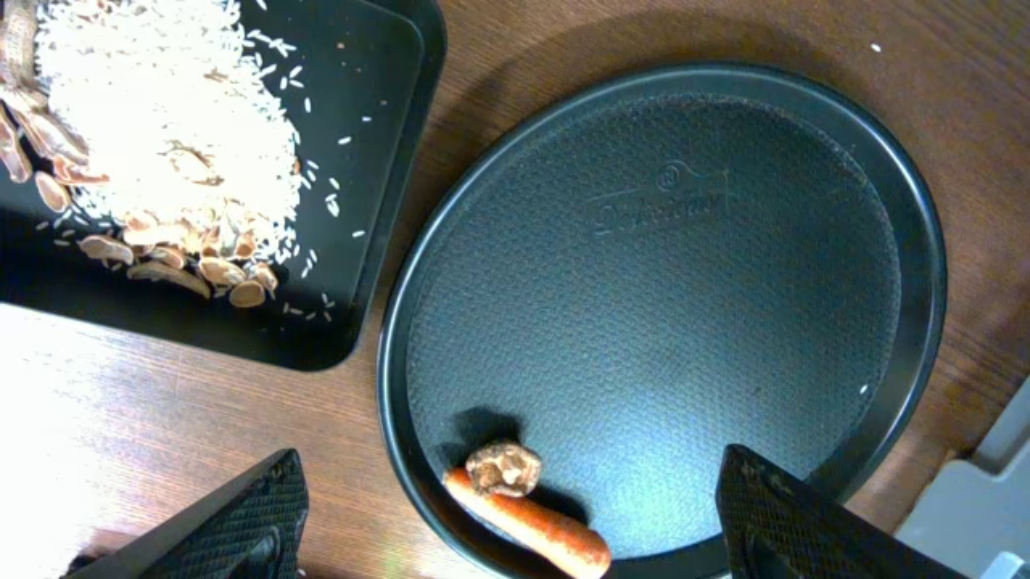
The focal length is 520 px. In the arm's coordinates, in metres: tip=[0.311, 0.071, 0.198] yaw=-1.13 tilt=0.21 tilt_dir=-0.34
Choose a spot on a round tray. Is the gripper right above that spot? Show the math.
Round tray: pixel (667, 303)
Going straight down, the gripper lands at: (458, 239)
Error right in the picture ≈ 0.127 m
Error up in the picture ≈ -0.043 m
Picture right, in the arm's axes = (cos(yaw), sin(yaw)) = (cos(-1.13), sin(-1.13)) = (0.427, -0.904)
Picture up, in the arm's axes = (-sin(yaw), cos(yaw)) = (0.904, 0.427)
Move = error right × picture right + error up × picture up = 0.127 × (0.427, -0.904) + (-0.043) × (0.904, 0.427) = (0.015, -0.133) m
Target = tip + move = (0.311, 0.071) + (0.015, -0.133) = (0.326, -0.062) m
Length of the move = √(0.015² + (-0.133)²) = 0.134 m
Lined up (within 0.02 m)? 0.134 ≥ 0.02, so no
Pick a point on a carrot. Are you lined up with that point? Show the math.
Carrot: pixel (552, 533)
Going straight down, the gripper lands at: (458, 239)
Error right in the picture ≈ 0.054 m
Error up in the picture ≈ -0.188 m
Picture right, in the arm's axes = (cos(yaw), sin(yaw)) = (cos(-1.13), sin(-1.13)) = (0.427, -0.904)
Picture up, in the arm's axes = (-sin(yaw), cos(yaw)) = (0.904, 0.427)
Move = error right × picture right + error up × picture up = 0.054 × (0.427, -0.904) + (-0.188) × (0.904, 0.427) = (-0.147, -0.129) m
Target = tip + move = (0.311, 0.071) + (-0.147, -0.129) = (0.164, -0.058) m
Length of the move = √((-0.147)² + (-0.129)²) = 0.196 m
Lined up (within 0.02 m)? 0.196 ≥ 0.02, so no
